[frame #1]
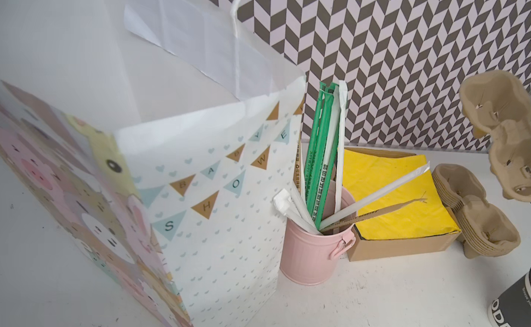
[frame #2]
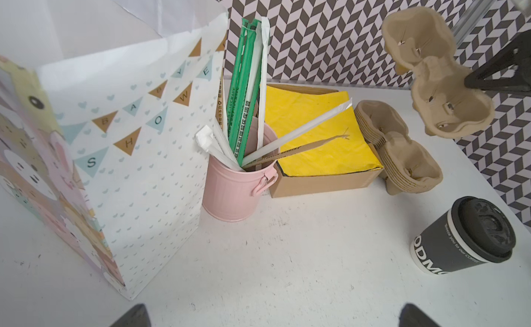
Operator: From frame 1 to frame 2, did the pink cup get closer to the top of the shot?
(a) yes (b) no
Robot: a
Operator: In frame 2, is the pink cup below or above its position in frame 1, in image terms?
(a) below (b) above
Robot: b
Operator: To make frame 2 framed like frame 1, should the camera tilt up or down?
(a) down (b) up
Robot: b
